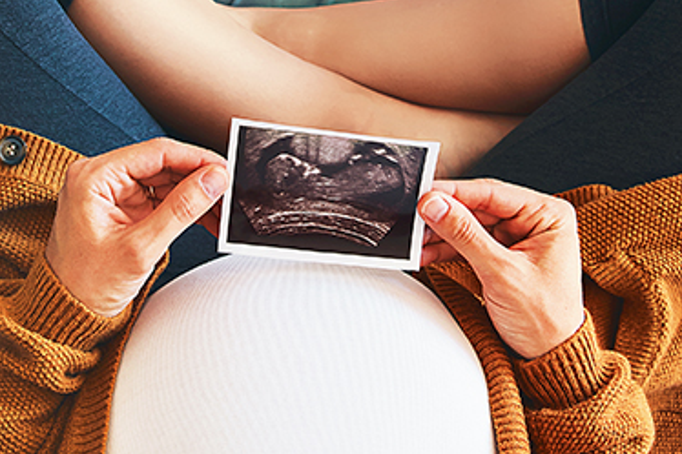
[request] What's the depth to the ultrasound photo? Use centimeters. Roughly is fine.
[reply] 45 cm.
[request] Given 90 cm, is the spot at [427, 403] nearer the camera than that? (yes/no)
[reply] Yes.
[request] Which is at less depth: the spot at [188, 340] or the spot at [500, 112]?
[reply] The nearer one is the spot at [188, 340].
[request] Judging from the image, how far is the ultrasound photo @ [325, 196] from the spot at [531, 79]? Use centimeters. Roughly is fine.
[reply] roughly 20 cm
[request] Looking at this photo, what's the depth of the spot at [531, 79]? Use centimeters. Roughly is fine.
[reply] Estimated at 58 cm.
